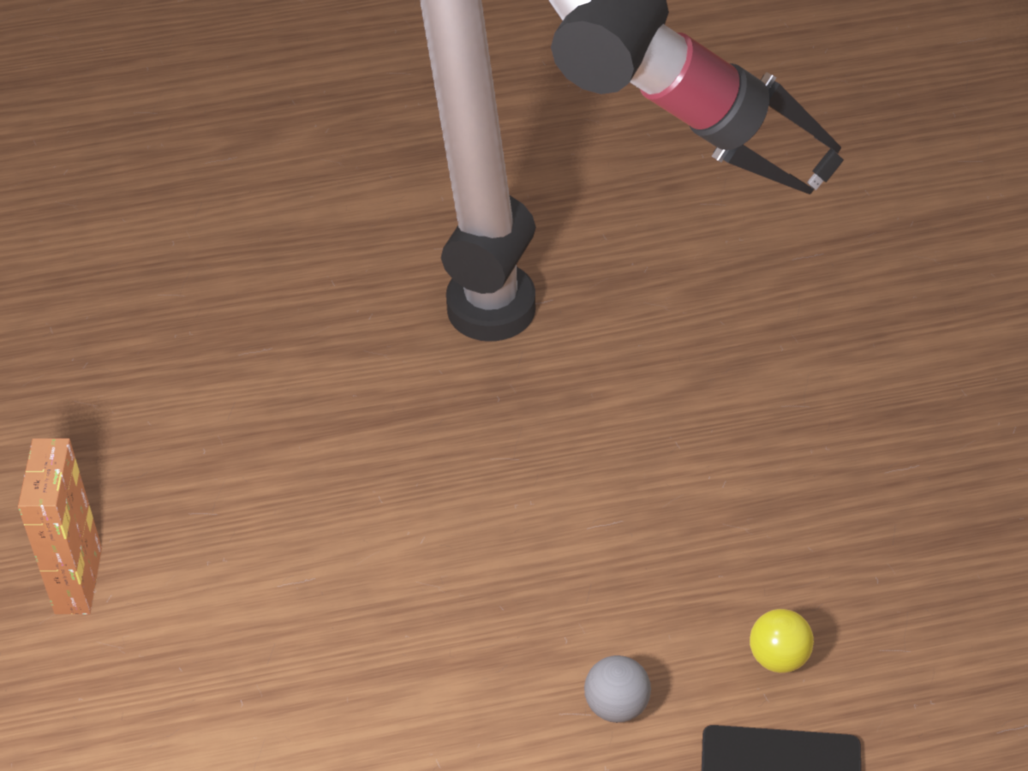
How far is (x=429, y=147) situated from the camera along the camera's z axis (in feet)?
8.437

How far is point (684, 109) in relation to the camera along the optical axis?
1.866m

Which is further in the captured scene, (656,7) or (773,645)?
(773,645)

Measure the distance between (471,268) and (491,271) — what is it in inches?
0.99

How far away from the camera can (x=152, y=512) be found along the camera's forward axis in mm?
2193

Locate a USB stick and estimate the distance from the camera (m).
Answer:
(825, 169), 1.992 m

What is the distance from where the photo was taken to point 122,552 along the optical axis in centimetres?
215.8

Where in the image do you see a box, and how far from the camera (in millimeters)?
(60, 525), 1987 millimeters

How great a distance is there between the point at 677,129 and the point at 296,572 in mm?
827

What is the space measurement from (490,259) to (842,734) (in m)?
0.658

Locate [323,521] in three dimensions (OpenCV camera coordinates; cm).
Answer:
(-20.9, 14.9, 218.1)

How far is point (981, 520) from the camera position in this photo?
2165mm

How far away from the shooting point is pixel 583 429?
2259 millimetres

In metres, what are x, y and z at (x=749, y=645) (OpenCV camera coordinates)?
(0.244, 0.270, 2.065)

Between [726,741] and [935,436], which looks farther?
[935,436]

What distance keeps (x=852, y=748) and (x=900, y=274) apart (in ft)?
2.200

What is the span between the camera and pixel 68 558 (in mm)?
2030

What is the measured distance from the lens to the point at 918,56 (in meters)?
2.672

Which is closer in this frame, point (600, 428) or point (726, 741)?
point (726, 741)
